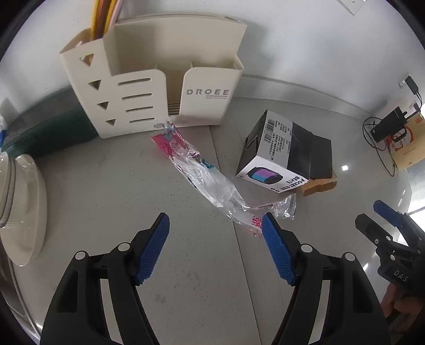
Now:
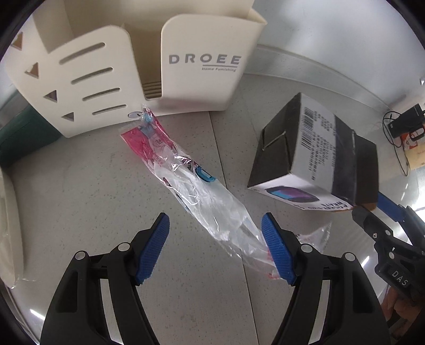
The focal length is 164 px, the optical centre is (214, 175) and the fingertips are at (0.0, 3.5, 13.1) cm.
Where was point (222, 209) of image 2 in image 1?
[218, 186]
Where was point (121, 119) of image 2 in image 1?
[148, 128]
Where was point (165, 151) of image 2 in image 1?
[181, 150]
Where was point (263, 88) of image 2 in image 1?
[248, 108]
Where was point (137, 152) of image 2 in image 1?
[162, 149]
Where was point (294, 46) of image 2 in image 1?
[272, 73]
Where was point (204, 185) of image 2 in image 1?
[206, 170]
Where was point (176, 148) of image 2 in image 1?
[188, 147]
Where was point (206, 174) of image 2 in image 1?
[208, 164]
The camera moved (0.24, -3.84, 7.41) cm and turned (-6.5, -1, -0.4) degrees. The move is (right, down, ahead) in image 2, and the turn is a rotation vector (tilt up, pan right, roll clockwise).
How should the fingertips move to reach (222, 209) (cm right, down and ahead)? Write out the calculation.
Match in image 1: (218, 186)
Lens distortion: small
Without the rotation = (218, 186) rotated by (6.5, 1, 0.4) degrees = (221, 167)
Disparity in y = 167 − 209 = -42 px
Pixels from centre = 167 − 175 = -8 px
Depth = (focal length × move down − pixels from centre × move ahead) / disparity = (164 × (-3.84) − (-8) × 7.41) / (-42) = (-629.76 − (-59.28)) / (-42) = -570.48 / (-42) = 13.6 cm
Right of the camera = (x − centre x) × depth / focal length = (222 − 214) × 13.6 / 164 = 0.7 cm
Down from the camera = (y − centre y) × depth / focal length = (209 − 175) × 13.6 / 164 = 2.8 cm
From the fingertips = (right, down, depth) − fingertips = (0.7, 2.8, 13.6) − (0.0, 3.5, 13.1) = (0.7, -0.7, 0.5) cm
Between the fingers? maybe
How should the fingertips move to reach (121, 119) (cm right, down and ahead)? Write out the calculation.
Match in image 1: (148, 128)
Lens distortion: too large to triangulate
Depth by eye ≈ 14.2 cm
Right of the camera ≈ -9.6 cm
Down from the camera ≈ -5.8 cm
From the fingertips = (right, down, depth) − fingertips = (-9.6, -5.8, 14.2) − (0.0, 3.5, 13.1) = (-9.6, -9.3, 1.1) cm
Between the fingers? no
